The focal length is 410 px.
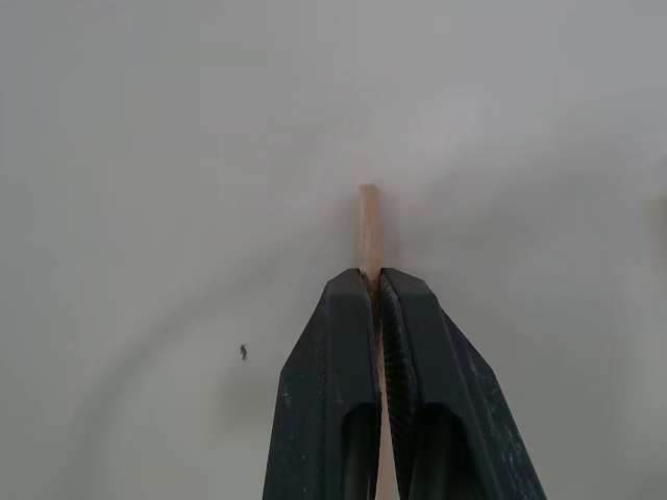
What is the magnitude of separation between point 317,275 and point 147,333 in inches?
1.81

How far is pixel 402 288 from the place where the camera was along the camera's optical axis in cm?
8.4

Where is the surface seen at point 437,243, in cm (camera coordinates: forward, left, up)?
(10.3, -2.7, 0.3)

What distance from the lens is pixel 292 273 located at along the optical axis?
10.3 centimetres

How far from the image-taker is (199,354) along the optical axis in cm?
10.4

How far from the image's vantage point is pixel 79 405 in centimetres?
10.6

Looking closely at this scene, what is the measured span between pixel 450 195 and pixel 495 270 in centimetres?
2.2

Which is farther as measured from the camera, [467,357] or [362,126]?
[362,126]

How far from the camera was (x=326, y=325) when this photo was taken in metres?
0.073

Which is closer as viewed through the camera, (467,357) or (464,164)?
(467,357)

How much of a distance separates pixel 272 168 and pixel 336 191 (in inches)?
0.68

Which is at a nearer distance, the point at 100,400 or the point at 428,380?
the point at 428,380

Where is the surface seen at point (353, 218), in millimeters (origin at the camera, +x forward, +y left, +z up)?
(105, -6, 9)

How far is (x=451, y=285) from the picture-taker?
0.102 metres

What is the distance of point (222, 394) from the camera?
104mm

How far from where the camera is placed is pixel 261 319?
103 mm

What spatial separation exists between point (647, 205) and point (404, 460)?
91 mm

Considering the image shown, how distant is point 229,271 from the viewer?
0.342ft

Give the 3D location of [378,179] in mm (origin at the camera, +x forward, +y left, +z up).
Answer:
(105, -12, 19)

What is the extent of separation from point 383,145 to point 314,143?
0.058ft

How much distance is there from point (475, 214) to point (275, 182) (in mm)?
51
